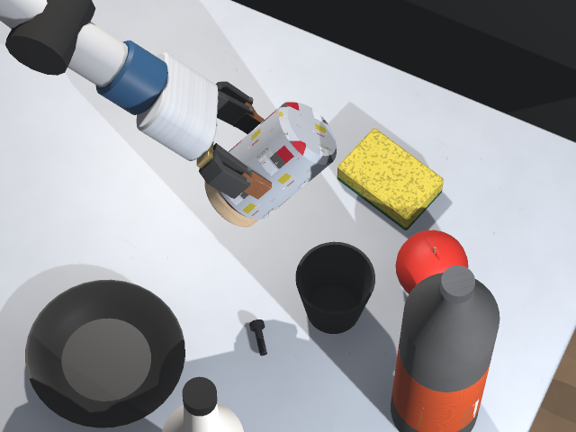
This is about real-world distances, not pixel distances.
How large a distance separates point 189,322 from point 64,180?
8.29 inches

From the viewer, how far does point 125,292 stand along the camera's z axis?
2292 millimetres

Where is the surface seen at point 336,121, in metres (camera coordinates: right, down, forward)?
(0.051, -0.100, 2.401)

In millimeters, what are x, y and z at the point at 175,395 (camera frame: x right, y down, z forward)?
(-114, 180, 2263)

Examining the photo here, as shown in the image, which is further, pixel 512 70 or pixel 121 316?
pixel 512 70

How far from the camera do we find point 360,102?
2.411m

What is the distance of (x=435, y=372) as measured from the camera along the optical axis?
6.765 ft

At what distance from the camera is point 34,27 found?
6.519ft

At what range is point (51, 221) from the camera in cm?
234.6

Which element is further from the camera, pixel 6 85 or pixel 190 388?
pixel 6 85

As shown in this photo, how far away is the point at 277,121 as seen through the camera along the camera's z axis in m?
2.088

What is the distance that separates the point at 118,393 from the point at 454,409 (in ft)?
1.140

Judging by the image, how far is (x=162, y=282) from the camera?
231.7cm

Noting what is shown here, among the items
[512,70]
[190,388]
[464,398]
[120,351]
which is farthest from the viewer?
[512,70]

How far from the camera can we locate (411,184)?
233.6 cm

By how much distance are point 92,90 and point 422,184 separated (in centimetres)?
37.2

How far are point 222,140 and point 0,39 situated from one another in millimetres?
272

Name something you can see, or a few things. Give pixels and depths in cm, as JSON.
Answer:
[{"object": "plate", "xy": [104, 354], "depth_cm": 227.7}, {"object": "cup", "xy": [335, 285], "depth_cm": 231.3}]
